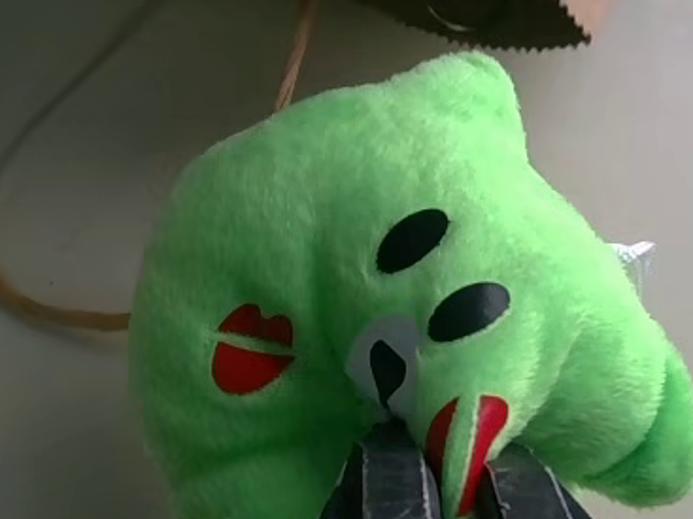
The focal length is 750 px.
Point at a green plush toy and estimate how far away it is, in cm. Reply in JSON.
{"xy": [367, 257], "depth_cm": 9.4}
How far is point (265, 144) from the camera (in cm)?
10.6
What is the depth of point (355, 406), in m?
0.10
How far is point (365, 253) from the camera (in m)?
0.09
